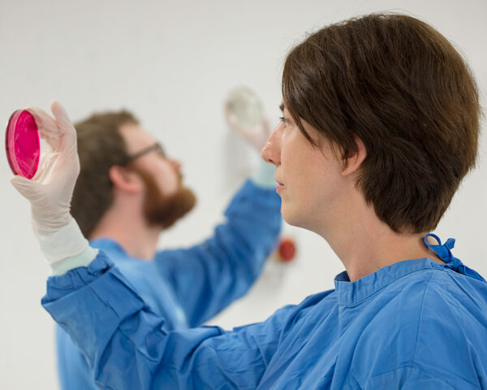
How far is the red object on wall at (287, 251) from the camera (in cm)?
225.3
